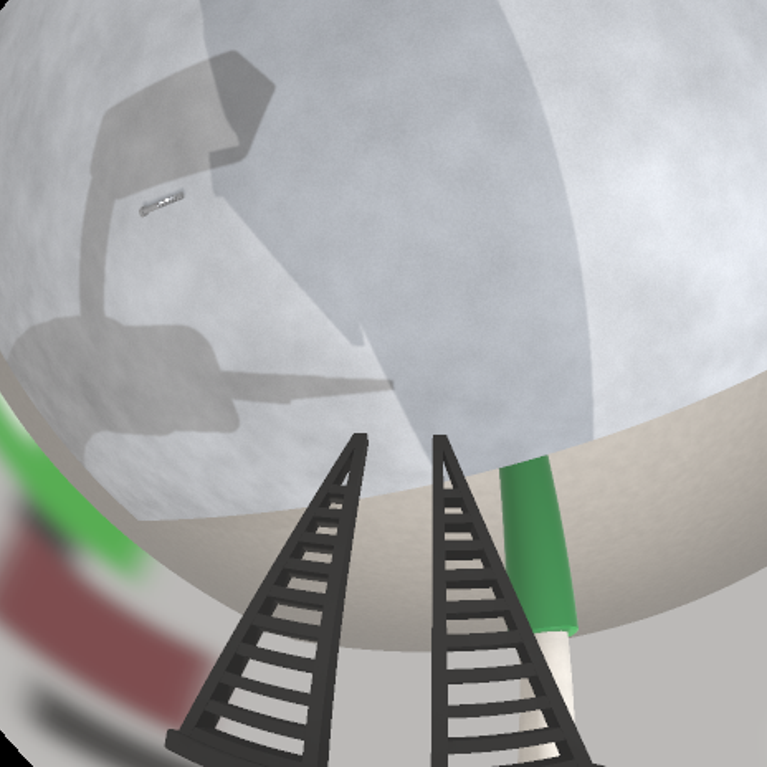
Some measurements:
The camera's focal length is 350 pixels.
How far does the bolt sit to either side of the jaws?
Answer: Something like 0.101 metres to the left.
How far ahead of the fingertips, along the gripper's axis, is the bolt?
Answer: 0.038 metres from the fingertips.
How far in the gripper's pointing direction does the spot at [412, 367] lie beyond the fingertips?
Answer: I'd say 0.033 metres.
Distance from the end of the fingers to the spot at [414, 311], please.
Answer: Around 0.047 metres to the spot at [414, 311].
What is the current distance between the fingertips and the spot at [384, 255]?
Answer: It measures 0.065 metres.
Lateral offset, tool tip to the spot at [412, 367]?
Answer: About 0.003 metres to the right.
